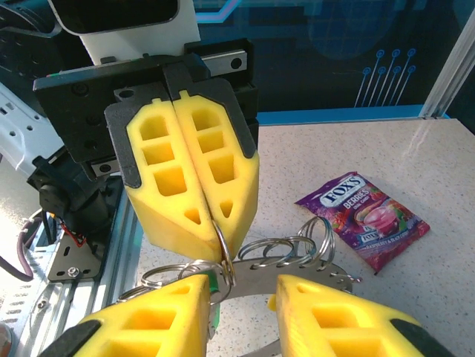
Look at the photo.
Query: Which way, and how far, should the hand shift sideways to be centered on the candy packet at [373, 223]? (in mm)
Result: Should be 202 mm to the right.
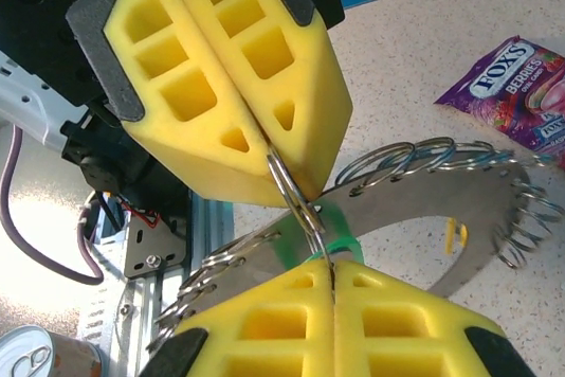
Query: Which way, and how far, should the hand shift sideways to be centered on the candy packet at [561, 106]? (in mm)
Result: Should be 231 mm to the right.
